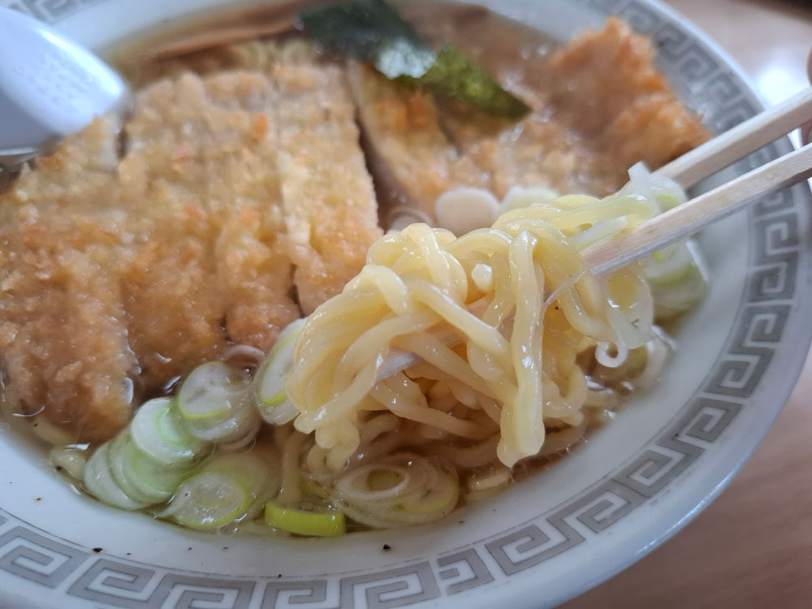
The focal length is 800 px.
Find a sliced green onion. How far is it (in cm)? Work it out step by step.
Position in the image: (398, 490)
Edge pixels: (333, 497), (458, 485)
Size in pixels = sqrt((458 - 333)^2 + (497 - 485)^2) = 126 px
Physical size ≈ 2.4 cm
Distance = focal length * physical size / size in pixels = 800 * 2.4 / 126 = 15.2 cm
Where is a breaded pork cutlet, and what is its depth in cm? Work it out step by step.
Position in the image: (537, 148)
Edge pixels: (369, 148), (681, 104)
Size in pixels = sqrt((681 - 369)^2 + (148 - 104)^2) = 315 px
Physical size ≈ 8.3 cm
Distance = focal length * physical size / size in pixels = 800 * 8.3 / 315 = 21.1 cm
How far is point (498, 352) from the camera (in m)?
0.14
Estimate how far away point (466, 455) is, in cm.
15.9
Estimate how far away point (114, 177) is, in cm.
19.3
